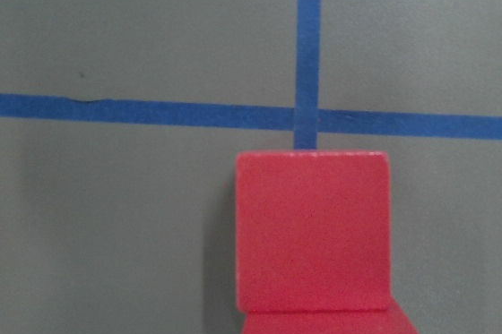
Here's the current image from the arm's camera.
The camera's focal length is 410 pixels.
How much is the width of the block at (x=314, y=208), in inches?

2.0

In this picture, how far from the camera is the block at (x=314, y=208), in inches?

5.3

